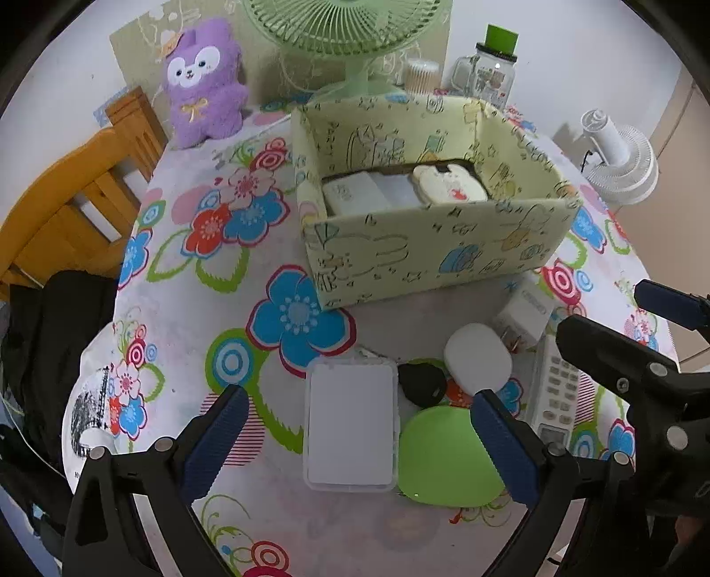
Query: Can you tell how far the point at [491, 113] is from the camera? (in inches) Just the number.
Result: 8
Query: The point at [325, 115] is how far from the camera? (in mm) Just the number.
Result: 192
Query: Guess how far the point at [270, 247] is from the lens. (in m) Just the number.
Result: 0.24
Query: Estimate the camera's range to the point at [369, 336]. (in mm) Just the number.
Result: 204
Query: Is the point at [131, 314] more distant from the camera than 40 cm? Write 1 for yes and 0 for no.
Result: 0
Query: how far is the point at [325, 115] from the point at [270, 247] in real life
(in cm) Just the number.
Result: 13
